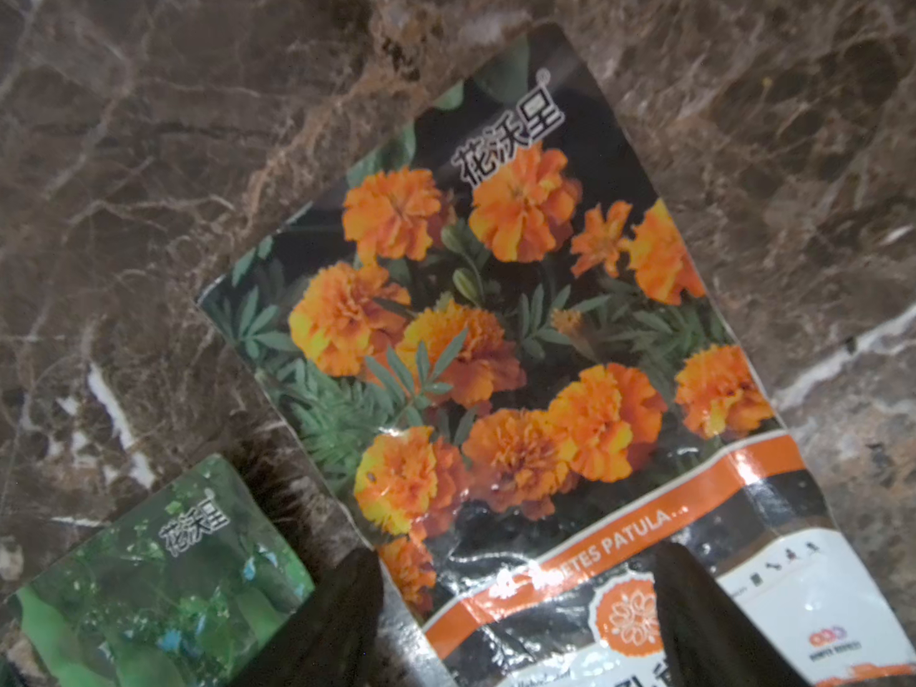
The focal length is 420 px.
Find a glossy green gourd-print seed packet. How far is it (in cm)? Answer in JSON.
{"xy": [153, 611], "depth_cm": 13.3}
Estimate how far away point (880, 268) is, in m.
0.10
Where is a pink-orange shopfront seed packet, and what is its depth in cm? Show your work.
Position in the image: (482, 338)
Endpoints: (392, 577), (736, 342)
Apparent size = √((736 − 392)² + (577 − 342)²) = 417 px
Actual size ≈ 11.0 cm
Distance from the camera = focal length × actual size ÷ apparent size = 420 × 11.0 ÷ 417 = 11.1 cm
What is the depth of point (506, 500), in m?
0.12
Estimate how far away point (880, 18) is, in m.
0.09
